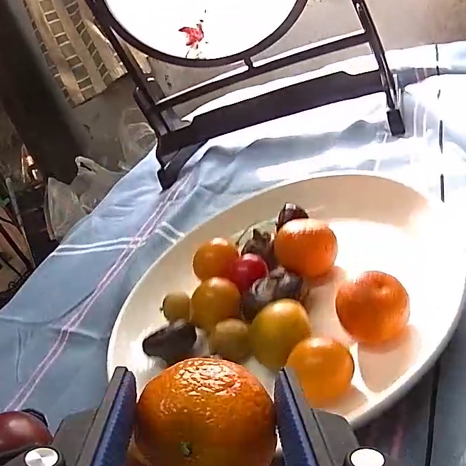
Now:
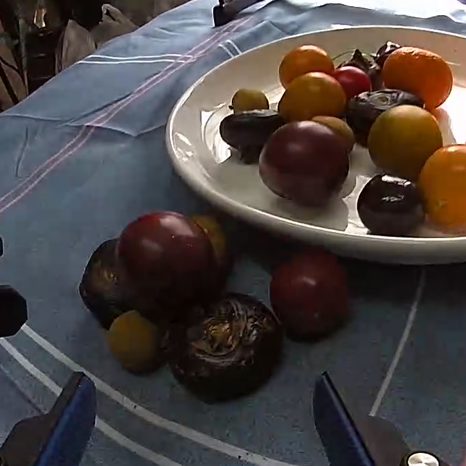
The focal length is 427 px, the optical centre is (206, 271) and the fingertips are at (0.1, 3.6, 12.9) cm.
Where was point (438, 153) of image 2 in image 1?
[297, 348]
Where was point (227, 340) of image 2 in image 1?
out of view
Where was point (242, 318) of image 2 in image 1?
out of view
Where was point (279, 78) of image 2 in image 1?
[195, 275]
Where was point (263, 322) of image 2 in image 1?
out of view
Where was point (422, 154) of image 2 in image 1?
[288, 346]
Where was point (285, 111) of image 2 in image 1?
[195, 317]
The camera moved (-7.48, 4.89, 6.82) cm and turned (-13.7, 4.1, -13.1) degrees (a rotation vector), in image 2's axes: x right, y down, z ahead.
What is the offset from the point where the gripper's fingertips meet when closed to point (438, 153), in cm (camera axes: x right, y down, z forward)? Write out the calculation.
In image 1: (297, 348)
Lens distortion: too large to triangulate
Estimated depth ≈ 16.1 cm
Right of the camera ≈ 10.1 cm
Down from the camera ≈ -5.1 cm
From the fingertips = (right, down, depth) − fingertips = (10.1, -5.1, 16.1) − (0.1, 3.6, 12.9) = (10.0, -8.7, 3.2) cm
If I closed now, would that point be between the fingertips? no
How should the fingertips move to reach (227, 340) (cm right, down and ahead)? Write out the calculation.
In image 1: out of view, so can't triangulate
Estimated depth ≈ 14.5 cm
Right of the camera = (x − centre x) × depth ÷ focal length = (227 − 206) × 14.5 ÷ 427 = 0.7 cm
Down from the camera = (y − centre y) × depth ÷ focal length = (340 − 271) × 14.5 ÷ 427 = 2.3 cm
From the fingertips = (right, down, depth) − fingertips = (0.7, 2.3, 14.5) − (0.1, 3.6, 12.9) = (0.6, -1.3, 1.6) cm
If I closed now, would that point be between the fingertips? no
